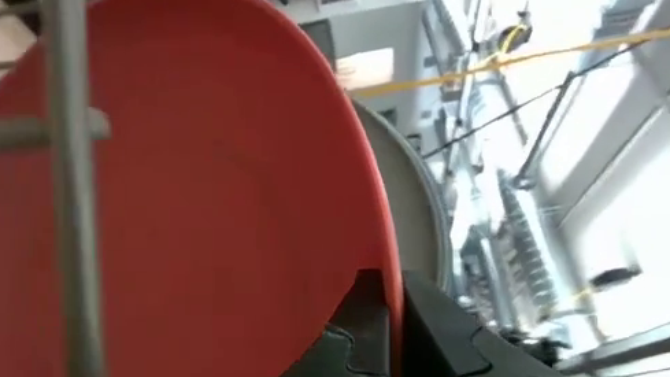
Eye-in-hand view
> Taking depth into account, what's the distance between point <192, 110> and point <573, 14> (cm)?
372.5 cm
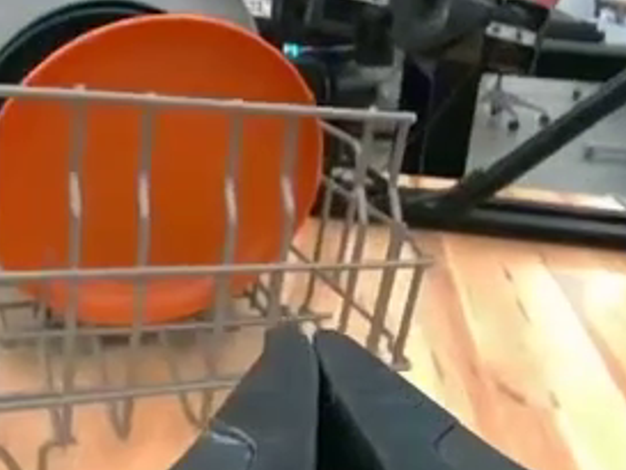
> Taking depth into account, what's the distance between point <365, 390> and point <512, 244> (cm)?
67.2 cm
